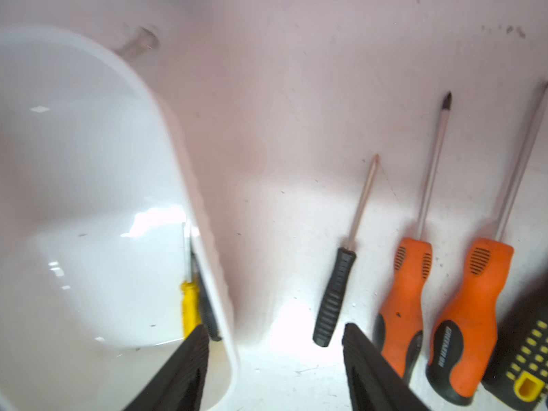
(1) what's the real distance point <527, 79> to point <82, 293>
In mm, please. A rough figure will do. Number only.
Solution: 373
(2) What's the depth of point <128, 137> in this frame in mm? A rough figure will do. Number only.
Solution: 183
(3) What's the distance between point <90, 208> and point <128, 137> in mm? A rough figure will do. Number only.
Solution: 66
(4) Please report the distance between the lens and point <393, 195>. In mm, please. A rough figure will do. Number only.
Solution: 169
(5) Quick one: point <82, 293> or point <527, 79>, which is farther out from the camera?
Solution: point <82, 293>
